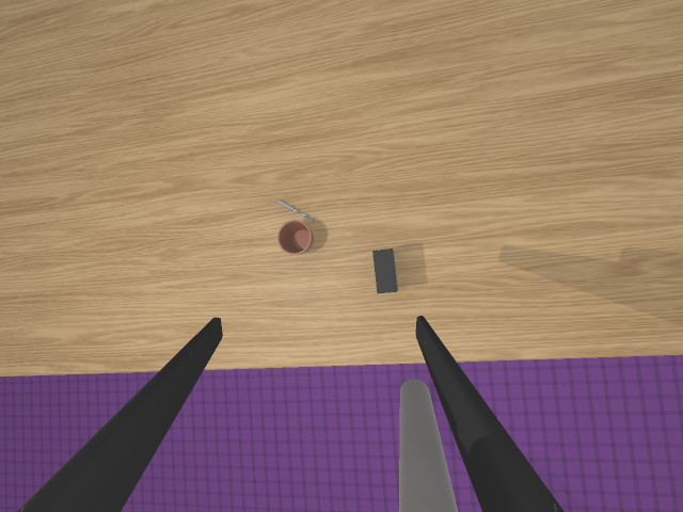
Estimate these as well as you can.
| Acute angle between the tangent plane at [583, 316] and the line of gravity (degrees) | 90 |
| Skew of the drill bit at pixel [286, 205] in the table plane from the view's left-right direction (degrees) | 28 |
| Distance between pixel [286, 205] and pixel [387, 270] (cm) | 18.4 |
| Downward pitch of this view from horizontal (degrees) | 79 |
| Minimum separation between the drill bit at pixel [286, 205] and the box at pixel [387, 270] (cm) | 10.0 |
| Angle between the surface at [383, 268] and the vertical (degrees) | 90 |
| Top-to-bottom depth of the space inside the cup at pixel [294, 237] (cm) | 3.7 |
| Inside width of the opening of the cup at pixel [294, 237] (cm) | 4.1 |
